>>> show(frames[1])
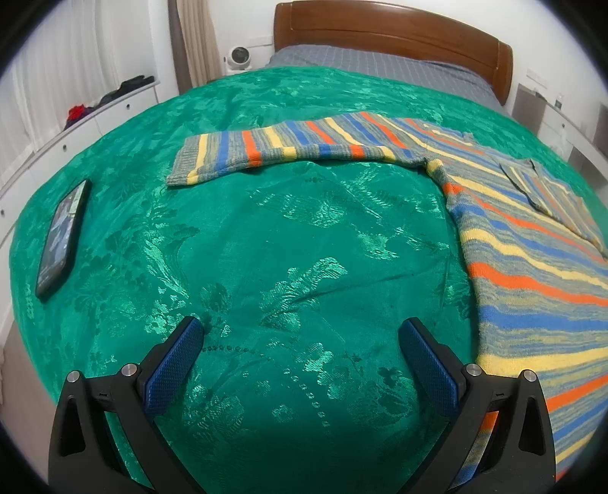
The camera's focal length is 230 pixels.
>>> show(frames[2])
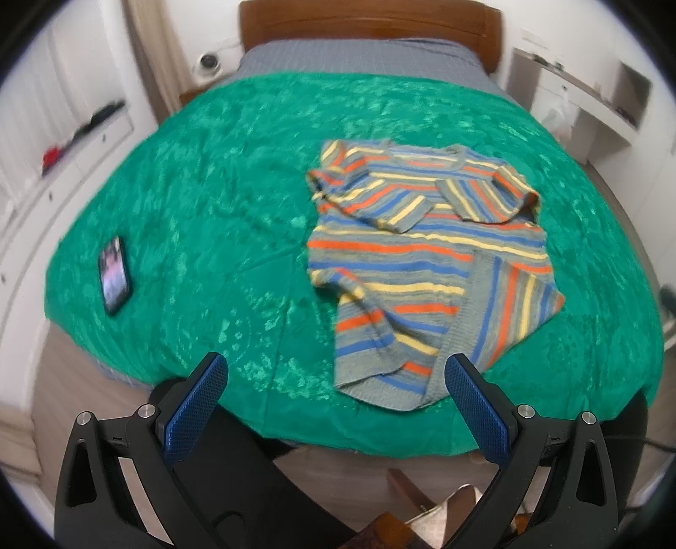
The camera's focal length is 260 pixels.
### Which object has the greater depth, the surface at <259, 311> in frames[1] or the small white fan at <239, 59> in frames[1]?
the small white fan at <239, 59> in frames[1]

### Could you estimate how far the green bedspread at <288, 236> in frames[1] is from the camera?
0.129 metres

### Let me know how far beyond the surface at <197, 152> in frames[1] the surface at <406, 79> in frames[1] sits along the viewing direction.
0.665 metres

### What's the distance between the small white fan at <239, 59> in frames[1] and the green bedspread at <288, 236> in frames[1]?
2.050 metres

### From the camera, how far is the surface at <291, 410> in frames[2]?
0.254 metres

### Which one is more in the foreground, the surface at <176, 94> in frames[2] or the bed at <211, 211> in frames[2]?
the bed at <211, 211> in frames[2]

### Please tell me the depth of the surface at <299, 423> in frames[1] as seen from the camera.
0.073 metres

